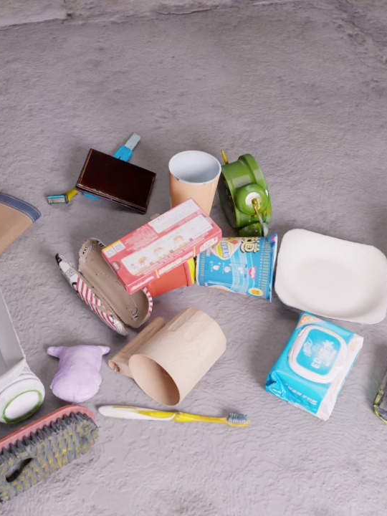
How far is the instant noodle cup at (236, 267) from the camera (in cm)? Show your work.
Opposite edges: (196, 265), (274, 265)
True size across the view ≈ 11.4 cm
Apparent size = 274 - 196 = 78 px
Focal length ≈ 660 px
Depth = focal length * true size / apparent size = 660 * 11.4 / 78 = 96.5 cm
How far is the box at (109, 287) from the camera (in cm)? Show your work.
Opposite edges: (59, 253), (130, 327)
True size across the view ≈ 14.5 cm
Apparent size = sqrt((130 - 59)^2 + (327 - 253)^2) = 103 px
Depth = focal length * true size / apparent size = 660 * 14.5 / 103 = 92.9 cm
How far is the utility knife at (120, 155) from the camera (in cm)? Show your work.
Opposite edges: (139, 135), (88, 197)
True size across the view ≈ 14.0 cm
Apparent size = sqrt((139 - 88)^2 + (197 - 135)^2) = 80 px
Depth = focal length * true size / apparent size = 660 * 14.0 / 80 = 115.5 cm
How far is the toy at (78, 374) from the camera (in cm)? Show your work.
Opposite edges: (46, 350), (109, 350)
True size across the view ≈ 8.0 cm
Apparent size = 109 - 46 = 63 px
Depth = focal length * true size / apparent size = 660 * 8.0 / 63 = 83.8 cm
